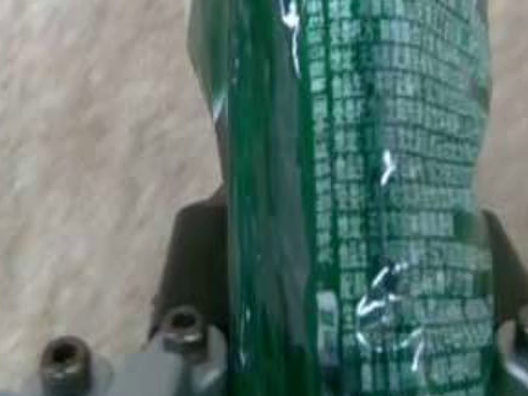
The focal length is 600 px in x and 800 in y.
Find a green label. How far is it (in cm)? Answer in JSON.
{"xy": [359, 231], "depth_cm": 8.7}
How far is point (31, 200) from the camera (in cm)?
15.4
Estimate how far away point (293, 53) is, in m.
0.092
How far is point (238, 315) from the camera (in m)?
0.095
